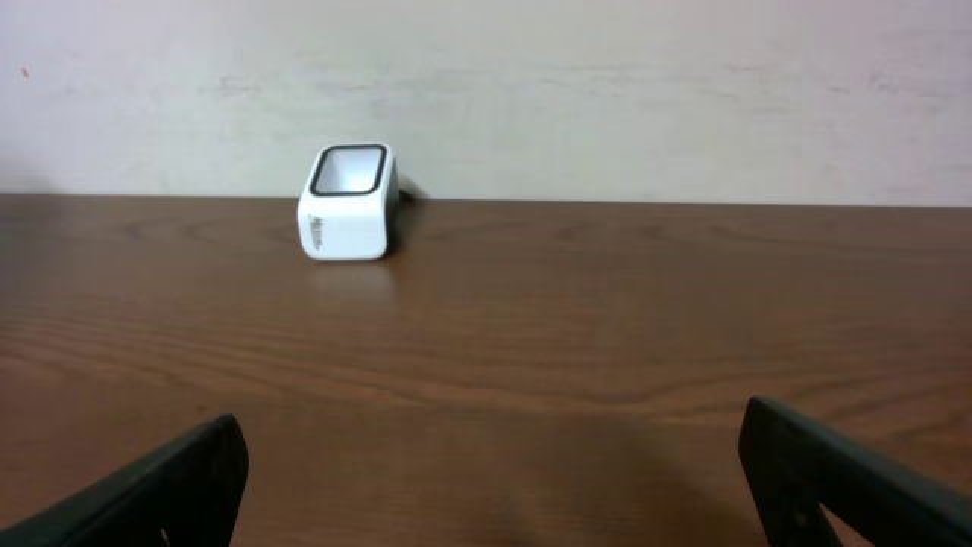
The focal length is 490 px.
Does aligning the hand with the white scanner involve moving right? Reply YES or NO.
NO

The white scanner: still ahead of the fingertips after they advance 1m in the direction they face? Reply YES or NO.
NO

